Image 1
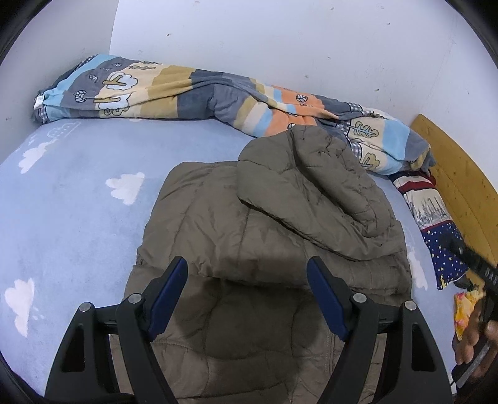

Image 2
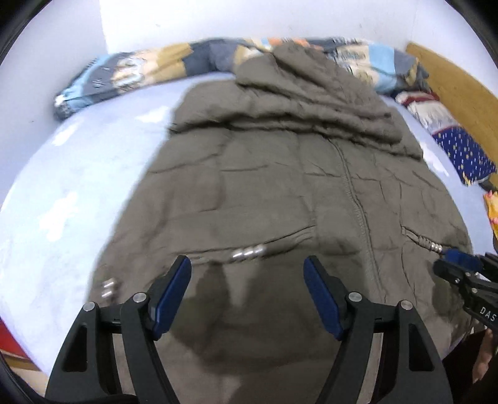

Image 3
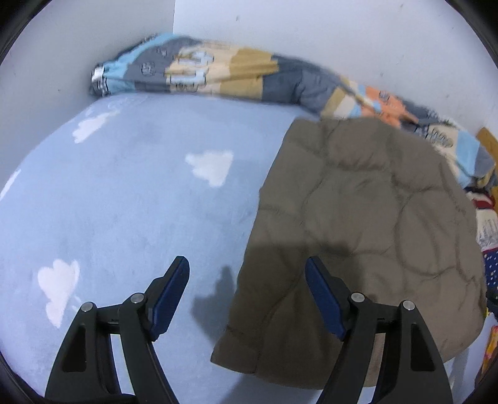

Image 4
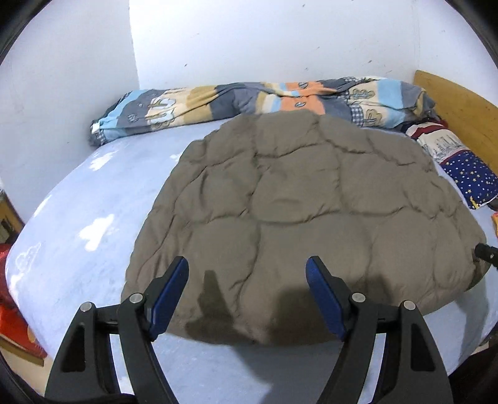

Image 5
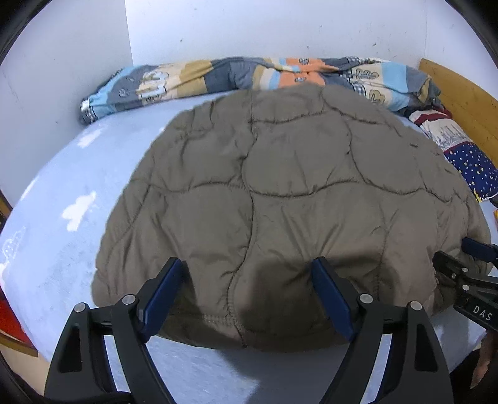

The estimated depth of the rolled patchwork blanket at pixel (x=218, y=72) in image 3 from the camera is 41 cm.
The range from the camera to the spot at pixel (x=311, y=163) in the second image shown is 23 cm.
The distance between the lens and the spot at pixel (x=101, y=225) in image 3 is 19 cm.
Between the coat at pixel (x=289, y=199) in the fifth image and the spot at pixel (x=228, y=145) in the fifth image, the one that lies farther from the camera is the spot at pixel (x=228, y=145) in the fifth image.
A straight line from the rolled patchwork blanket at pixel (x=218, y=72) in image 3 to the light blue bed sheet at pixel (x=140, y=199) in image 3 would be 40 cm long.
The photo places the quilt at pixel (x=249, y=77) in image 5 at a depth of 57 cm.
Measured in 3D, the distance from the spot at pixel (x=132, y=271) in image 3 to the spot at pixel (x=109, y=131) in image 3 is 34 cm.
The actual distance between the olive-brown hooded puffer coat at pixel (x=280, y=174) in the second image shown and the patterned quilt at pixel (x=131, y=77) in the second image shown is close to 68 cm.
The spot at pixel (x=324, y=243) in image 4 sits 15 cm from the camera.
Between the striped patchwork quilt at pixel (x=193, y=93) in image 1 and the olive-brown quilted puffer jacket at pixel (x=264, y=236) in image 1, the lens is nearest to the olive-brown quilted puffer jacket.
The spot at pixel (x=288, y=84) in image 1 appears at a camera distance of 82 cm.
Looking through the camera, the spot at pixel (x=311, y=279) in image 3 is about 9 cm away.
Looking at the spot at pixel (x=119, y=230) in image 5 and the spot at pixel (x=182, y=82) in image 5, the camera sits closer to the spot at pixel (x=119, y=230) in image 5.
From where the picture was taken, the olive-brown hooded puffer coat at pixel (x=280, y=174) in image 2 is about 22 cm away.
